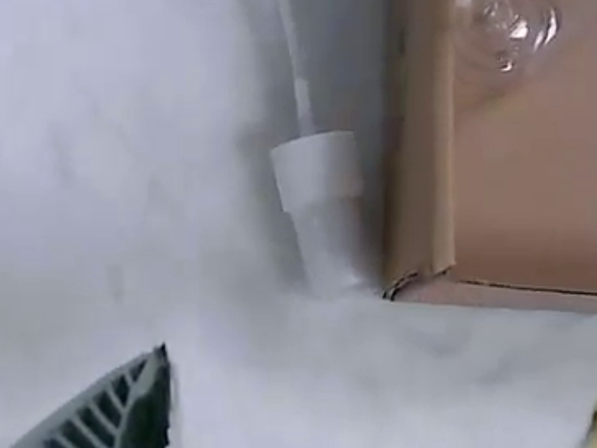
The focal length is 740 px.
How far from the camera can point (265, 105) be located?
19.7cm

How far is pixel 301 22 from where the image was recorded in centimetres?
20.2

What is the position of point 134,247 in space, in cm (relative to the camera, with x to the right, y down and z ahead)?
(-4.2, 0.6, 18.6)

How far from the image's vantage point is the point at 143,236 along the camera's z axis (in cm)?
18.7

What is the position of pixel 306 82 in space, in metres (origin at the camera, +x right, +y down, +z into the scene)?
(0.002, -0.038, 0.200)

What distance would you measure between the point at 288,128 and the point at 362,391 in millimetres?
71

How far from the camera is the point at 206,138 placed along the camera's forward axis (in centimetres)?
19.4

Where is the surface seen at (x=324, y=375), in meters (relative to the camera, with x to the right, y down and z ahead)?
(0.007, 0.038, 0.189)

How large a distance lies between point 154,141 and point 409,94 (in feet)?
0.213

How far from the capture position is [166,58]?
19.5 cm

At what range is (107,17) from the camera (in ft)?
0.637

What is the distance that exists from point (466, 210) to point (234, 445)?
84 millimetres

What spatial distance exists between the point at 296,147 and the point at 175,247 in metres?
0.041

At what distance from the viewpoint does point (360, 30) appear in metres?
0.206

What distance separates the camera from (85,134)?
0.190 meters

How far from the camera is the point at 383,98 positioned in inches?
7.99

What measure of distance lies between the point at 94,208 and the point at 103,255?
0.013 meters

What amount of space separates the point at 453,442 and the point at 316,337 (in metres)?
0.043
